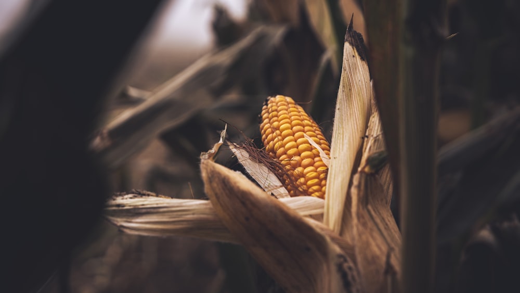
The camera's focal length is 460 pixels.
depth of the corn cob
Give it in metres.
0.39
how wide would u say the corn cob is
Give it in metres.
0.05
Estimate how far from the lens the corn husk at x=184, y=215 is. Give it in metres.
0.37
